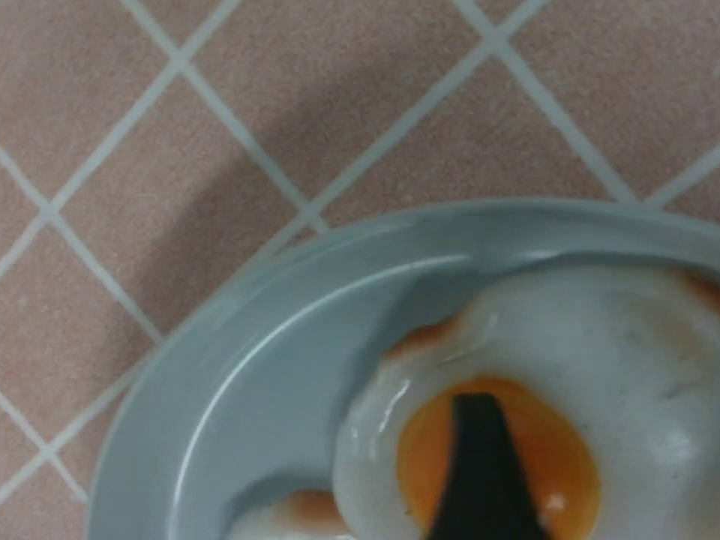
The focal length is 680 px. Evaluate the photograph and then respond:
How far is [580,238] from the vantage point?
0.370 feet

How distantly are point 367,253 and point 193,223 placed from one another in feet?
0.127

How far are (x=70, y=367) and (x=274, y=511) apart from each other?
57 mm

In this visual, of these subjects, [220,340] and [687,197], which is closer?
[687,197]

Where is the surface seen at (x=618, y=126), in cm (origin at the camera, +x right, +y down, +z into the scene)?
(4.2, -2.3, 11.2)

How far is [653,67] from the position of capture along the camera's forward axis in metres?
0.109

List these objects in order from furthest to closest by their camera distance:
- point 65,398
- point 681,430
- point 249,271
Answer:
point 65,398 → point 249,271 → point 681,430

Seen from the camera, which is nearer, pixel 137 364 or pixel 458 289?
pixel 458 289

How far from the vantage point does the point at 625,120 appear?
11.2 cm

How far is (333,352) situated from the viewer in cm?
12.9

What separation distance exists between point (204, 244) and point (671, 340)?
3.45 inches

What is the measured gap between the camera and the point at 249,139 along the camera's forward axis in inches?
5.13

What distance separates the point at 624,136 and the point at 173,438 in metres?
0.105

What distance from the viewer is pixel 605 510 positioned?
11.3 centimetres

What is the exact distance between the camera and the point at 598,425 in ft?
0.367

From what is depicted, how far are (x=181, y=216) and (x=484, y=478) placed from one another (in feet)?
0.272

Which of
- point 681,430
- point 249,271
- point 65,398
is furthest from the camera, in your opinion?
point 65,398

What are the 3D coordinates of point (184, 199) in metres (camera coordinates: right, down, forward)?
(-0.035, -0.014, 0.137)

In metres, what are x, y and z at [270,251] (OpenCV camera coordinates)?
(-0.018, -0.004, 0.134)

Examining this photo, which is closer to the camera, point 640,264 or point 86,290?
point 640,264

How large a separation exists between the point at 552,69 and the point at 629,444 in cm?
6.3

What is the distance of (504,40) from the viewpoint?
11.4 cm

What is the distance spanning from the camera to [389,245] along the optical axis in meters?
0.121
